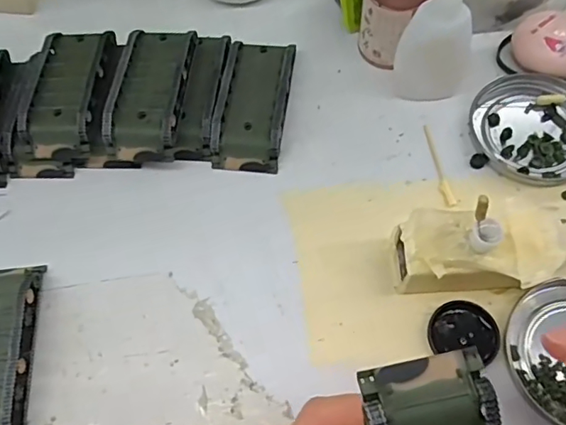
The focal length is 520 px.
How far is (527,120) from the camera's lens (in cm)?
33.5

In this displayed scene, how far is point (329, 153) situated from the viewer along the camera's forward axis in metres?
0.334

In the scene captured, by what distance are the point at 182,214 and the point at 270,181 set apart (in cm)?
5.9

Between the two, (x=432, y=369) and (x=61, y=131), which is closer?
(x=432, y=369)

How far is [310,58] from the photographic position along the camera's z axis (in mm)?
366

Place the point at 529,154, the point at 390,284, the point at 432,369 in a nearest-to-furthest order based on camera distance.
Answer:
the point at 432,369 → the point at 390,284 → the point at 529,154

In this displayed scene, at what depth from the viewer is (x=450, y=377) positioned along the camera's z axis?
0.574 ft

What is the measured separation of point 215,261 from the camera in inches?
12.05

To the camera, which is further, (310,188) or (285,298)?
(310,188)

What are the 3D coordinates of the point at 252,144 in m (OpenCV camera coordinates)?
(-0.019, -0.043, 0.326)

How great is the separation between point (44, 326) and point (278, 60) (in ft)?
0.736

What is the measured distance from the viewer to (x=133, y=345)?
0.943 ft

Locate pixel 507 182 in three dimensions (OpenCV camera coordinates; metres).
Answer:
(0.137, -0.018, 0.315)

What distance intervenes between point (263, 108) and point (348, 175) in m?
0.071

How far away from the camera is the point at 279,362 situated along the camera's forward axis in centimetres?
27.8

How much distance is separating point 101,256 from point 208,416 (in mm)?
114

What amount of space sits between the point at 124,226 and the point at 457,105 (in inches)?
8.98

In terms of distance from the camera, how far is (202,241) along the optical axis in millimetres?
313

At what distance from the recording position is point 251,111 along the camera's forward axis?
33.8 cm

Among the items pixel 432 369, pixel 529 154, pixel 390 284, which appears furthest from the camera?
pixel 529 154

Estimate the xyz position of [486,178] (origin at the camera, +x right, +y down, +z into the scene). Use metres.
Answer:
(0.125, -0.021, 0.317)

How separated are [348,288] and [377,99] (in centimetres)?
13.5
